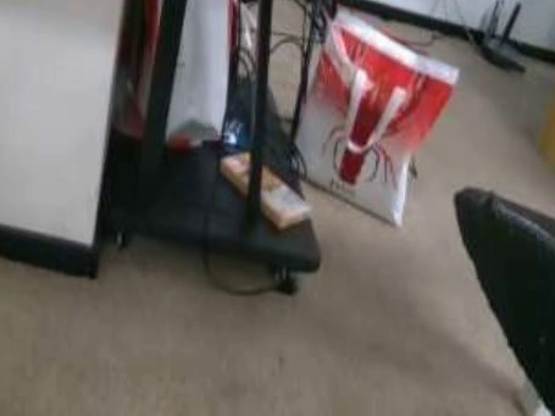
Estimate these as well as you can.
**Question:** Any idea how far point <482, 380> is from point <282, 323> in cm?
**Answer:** 37.2 centimetres

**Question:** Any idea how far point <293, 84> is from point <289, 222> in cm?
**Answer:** 78.4 centimetres

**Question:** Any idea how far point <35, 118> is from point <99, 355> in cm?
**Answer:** 28.8 centimetres

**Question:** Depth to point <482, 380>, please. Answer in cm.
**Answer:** 116.2 centimetres

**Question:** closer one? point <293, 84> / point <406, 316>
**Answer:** point <406, 316>

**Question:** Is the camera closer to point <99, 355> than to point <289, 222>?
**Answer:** yes

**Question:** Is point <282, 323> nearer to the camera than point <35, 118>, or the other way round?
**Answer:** point <35, 118>

